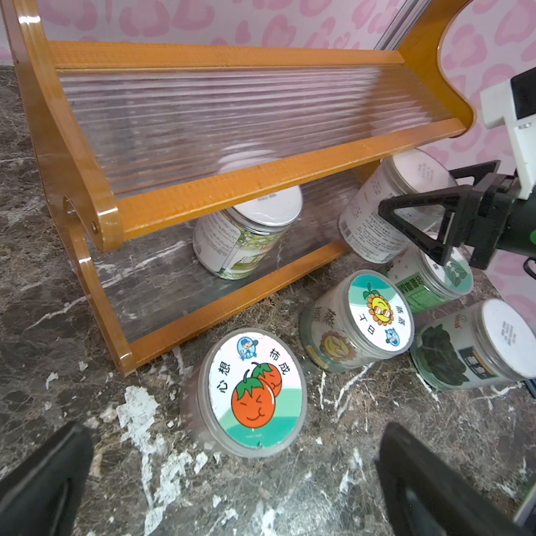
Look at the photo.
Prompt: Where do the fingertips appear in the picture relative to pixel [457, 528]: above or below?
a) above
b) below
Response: a

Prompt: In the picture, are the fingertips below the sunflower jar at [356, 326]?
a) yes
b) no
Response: a

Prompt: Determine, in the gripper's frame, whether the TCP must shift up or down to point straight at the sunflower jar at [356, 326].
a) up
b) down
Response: b

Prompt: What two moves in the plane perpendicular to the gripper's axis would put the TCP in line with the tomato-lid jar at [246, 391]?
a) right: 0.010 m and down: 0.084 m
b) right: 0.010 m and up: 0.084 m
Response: a

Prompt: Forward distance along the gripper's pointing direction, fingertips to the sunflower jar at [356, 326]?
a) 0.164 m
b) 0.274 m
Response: a

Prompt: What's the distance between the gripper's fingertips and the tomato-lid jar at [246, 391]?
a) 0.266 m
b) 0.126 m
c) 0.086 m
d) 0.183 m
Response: b

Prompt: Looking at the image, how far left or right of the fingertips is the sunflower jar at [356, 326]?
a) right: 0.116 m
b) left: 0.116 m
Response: a

